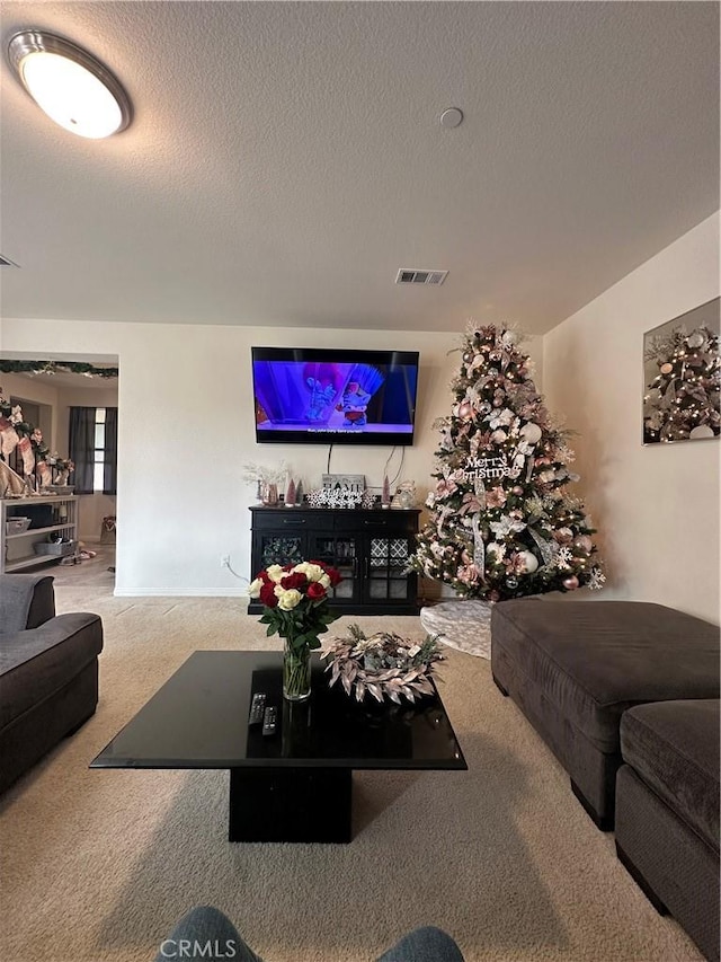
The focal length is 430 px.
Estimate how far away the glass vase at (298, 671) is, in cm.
148.6
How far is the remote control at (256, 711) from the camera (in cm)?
141.6
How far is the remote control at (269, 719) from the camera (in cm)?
134.3
